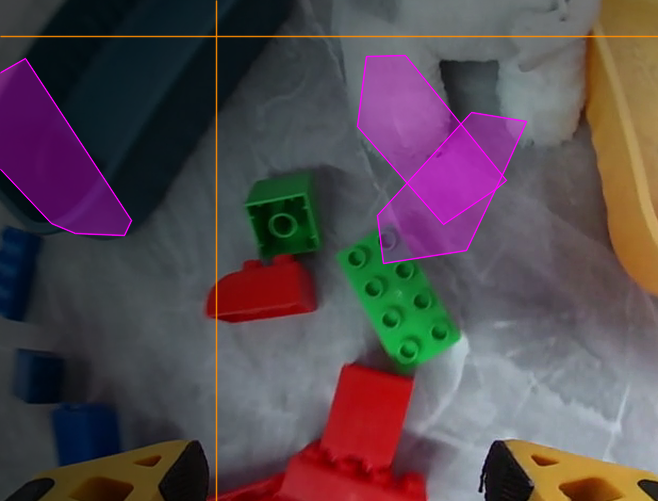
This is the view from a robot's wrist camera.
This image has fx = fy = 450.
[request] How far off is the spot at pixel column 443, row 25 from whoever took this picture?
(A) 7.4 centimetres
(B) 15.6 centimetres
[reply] B
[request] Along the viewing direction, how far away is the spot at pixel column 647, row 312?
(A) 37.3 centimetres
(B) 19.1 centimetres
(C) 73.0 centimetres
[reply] B
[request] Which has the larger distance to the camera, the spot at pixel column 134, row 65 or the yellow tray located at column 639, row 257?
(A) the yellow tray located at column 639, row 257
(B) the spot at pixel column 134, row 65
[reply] B
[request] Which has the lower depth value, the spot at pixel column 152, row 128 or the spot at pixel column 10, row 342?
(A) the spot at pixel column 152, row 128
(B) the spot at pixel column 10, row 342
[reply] A
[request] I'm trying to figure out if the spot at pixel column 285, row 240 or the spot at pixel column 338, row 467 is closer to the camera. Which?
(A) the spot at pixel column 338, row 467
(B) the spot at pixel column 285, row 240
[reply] A
